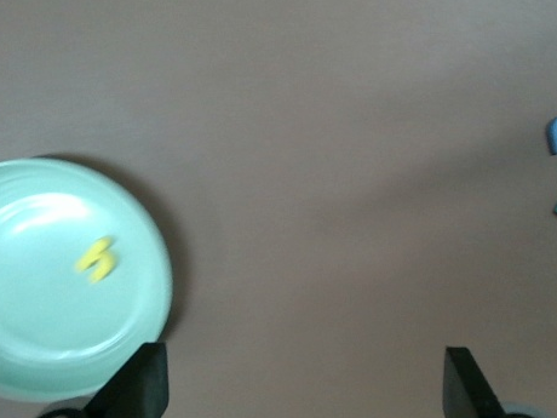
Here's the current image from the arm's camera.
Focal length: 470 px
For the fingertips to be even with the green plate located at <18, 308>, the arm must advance 22.4 cm.
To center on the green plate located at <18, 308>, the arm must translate left.
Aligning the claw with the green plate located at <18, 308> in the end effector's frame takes 25.9 cm left and 5.6 cm down.
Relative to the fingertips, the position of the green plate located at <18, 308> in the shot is higher.
